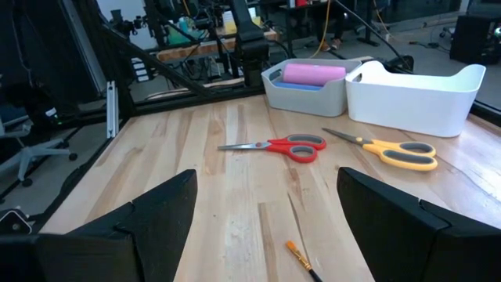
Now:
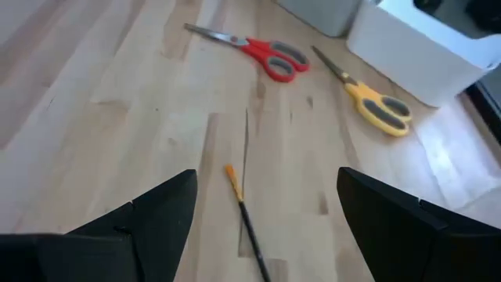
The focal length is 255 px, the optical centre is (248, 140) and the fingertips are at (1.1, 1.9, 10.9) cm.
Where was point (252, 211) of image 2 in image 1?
[323, 275]
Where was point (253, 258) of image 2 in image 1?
out of view
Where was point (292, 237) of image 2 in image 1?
out of view
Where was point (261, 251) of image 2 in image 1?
out of view
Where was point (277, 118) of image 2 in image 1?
[316, 191]
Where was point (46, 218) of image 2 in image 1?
out of view
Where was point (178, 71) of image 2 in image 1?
[222, 182]
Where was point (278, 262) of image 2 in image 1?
out of view
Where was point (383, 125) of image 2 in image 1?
[412, 165]
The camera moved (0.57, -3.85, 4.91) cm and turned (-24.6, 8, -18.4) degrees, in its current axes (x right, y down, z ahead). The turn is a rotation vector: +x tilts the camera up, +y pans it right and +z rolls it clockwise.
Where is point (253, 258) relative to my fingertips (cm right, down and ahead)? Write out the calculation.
Match in image 1: out of view, so can't triangulate
Depth ~ 21.8 cm
Right of the camera = (x - centre x) * depth / focal length = (253 - 248) * 21.8 / 255 = 0.4 cm
Down from the camera = (y - centre y) * depth / focal length = (258 - 140) * 21.8 / 255 = 10.1 cm
From the fingertips = (right, down, depth) - fingertips = (0.4, 10.1, 21.8) - (1.1, 1.9, 10.9) = (-0.7, 8.2, 10.9) cm
Between the fingers? no
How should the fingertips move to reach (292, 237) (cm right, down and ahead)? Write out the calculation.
Match in image 1: out of view, so can't triangulate
Depth ~ 23.4 cm
Right of the camera = (x - centre x) * depth / focal length = (292 - 248) * 23.4 / 255 = 4.0 cm
Down from the camera = (y - centre y) * depth / focal length = (237 - 140) * 23.4 / 255 = 8.9 cm
From the fingertips = (right, down, depth) - fingertips = (4.0, 8.9, 23.4) - (1.1, 1.9, 10.9) = (2.9, 7.0, 12.5) cm
Between the fingers? no
